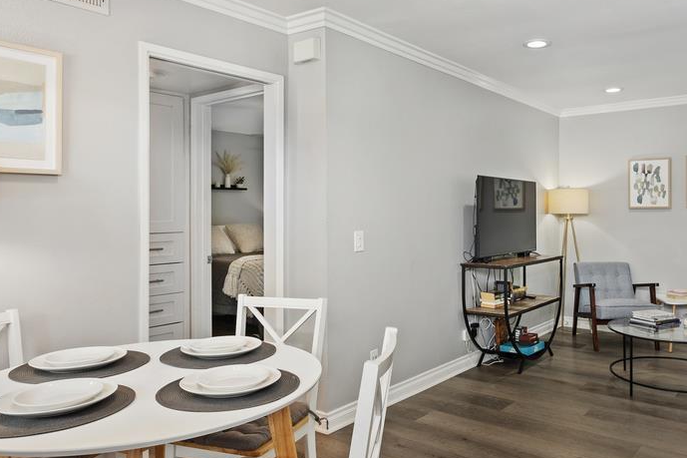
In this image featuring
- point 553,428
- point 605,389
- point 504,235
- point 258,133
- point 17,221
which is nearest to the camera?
point 17,221

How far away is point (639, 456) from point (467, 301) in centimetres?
197

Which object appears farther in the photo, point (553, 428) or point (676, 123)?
point (676, 123)

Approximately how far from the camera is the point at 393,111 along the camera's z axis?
12.5 ft

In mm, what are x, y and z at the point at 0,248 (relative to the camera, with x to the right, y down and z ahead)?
(-1354, 84, 2486)

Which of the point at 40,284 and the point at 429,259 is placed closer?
the point at 40,284

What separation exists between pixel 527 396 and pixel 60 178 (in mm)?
3086

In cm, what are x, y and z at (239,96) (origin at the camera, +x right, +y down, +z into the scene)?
(-69, -92, 408)

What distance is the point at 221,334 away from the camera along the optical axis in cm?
569

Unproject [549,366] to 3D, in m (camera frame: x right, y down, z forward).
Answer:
(1.73, 1.15, 4.45)

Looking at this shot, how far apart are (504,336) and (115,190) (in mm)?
3359

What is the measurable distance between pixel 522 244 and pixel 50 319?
3.70 m

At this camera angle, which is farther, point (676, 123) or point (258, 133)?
point (258, 133)

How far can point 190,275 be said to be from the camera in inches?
196

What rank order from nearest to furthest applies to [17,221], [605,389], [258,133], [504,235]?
[17,221] → [605,389] → [504,235] → [258,133]

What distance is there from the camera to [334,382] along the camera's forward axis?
343cm

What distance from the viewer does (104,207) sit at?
2763mm

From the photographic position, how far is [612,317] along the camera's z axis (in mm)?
4749

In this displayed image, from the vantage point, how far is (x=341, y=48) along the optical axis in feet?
11.3

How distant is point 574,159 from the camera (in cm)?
589

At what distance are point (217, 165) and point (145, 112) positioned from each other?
3.27 m

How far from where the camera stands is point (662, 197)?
17.1ft

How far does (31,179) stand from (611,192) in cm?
512
